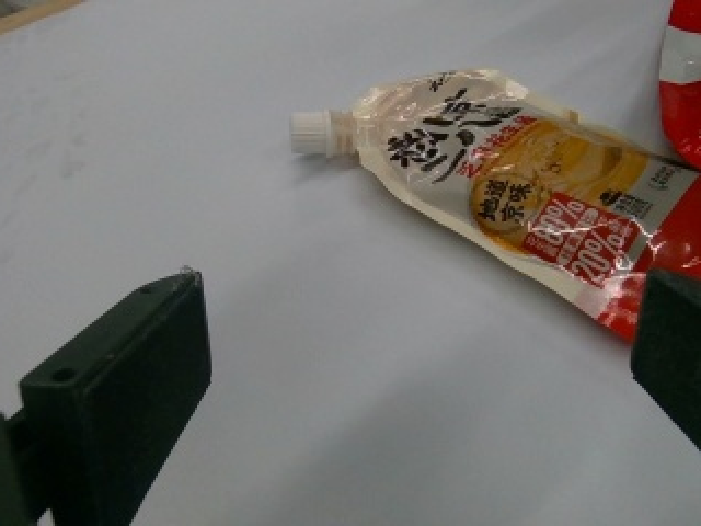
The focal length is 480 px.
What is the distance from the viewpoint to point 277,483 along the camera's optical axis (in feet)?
0.450

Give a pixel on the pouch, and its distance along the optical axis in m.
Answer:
(542, 198), 0.161 m

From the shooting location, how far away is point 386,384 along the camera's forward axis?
149 millimetres

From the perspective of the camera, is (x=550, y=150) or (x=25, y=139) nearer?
(x=550, y=150)

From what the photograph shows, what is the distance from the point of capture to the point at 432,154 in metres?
0.193

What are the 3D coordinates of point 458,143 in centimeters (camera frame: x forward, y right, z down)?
(19.2, 4.4, -4.9)

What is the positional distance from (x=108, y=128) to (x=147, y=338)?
220 mm

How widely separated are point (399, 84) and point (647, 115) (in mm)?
112

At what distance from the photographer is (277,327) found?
0.549 ft

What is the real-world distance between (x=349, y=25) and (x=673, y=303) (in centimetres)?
25.4

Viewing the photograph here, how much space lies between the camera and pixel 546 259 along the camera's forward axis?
0.157m

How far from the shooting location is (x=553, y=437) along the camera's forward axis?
0.435 ft

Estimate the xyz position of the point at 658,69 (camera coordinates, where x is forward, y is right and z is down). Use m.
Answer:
(0.219, 0.147, -0.093)

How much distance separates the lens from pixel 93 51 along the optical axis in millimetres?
304

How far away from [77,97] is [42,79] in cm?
3.9

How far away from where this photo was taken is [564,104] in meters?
0.213

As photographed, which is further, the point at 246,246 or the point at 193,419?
the point at 246,246

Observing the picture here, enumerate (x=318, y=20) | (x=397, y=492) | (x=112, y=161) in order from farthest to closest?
1. (x=318, y=20)
2. (x=112, y=161)
3. (x=397, y=492)
